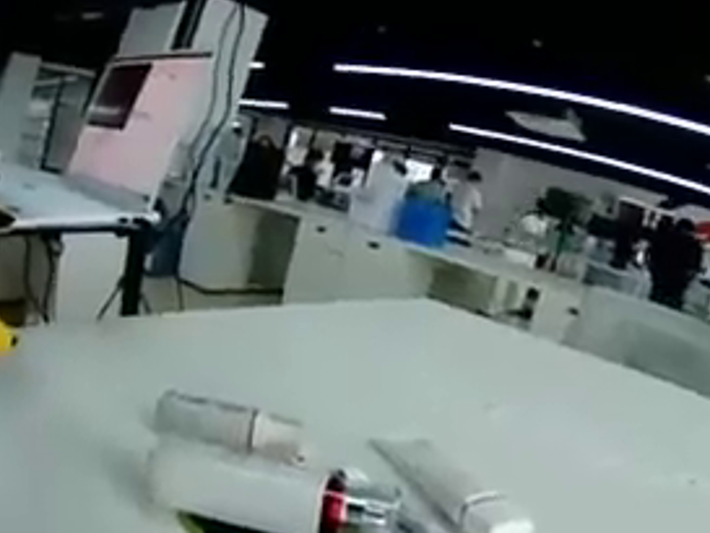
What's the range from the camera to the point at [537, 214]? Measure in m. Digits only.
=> 5.286
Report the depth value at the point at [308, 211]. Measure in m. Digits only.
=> 3.450
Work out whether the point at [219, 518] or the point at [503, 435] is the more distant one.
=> point at [503, 435]
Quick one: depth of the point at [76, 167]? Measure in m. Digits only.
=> 0.868
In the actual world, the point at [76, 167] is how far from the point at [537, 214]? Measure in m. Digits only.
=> 4.993
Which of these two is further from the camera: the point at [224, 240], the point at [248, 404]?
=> point at [224, 240]
